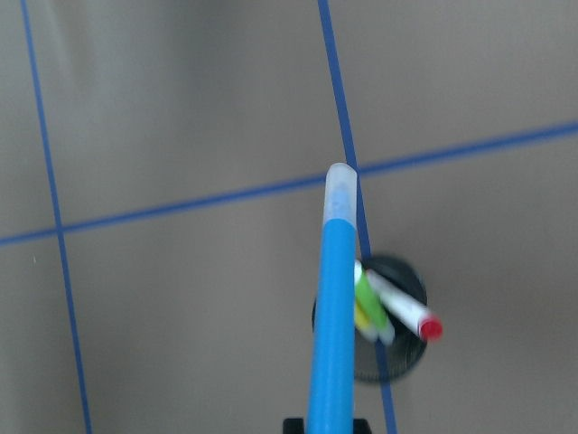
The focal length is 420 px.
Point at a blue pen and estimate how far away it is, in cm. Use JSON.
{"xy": [330, 416], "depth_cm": 13.8}
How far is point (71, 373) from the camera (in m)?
0.560
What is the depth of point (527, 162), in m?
0.366
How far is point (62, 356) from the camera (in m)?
0.565
